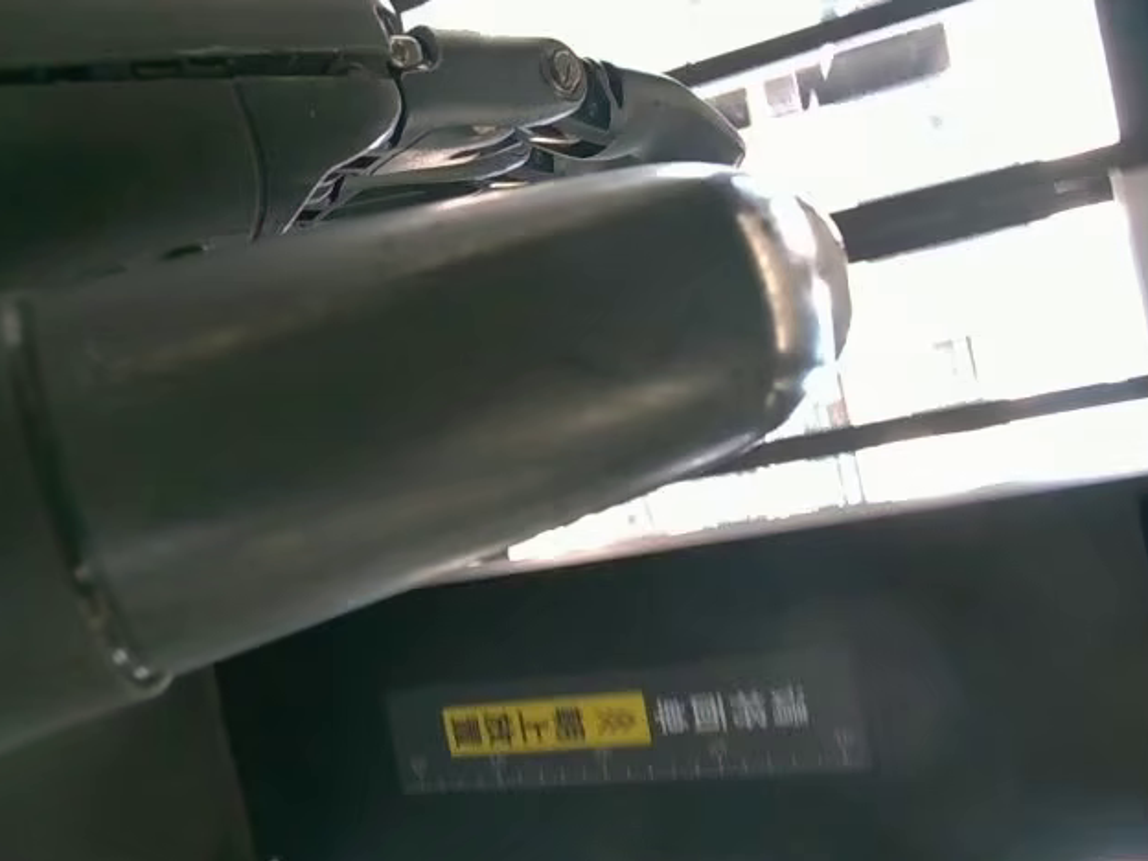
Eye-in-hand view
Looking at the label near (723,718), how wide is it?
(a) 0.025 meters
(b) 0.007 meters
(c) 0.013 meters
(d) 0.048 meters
d
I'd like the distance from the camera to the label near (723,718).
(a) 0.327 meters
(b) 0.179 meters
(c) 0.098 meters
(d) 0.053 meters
a
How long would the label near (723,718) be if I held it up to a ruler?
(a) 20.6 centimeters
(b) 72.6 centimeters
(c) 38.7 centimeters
a
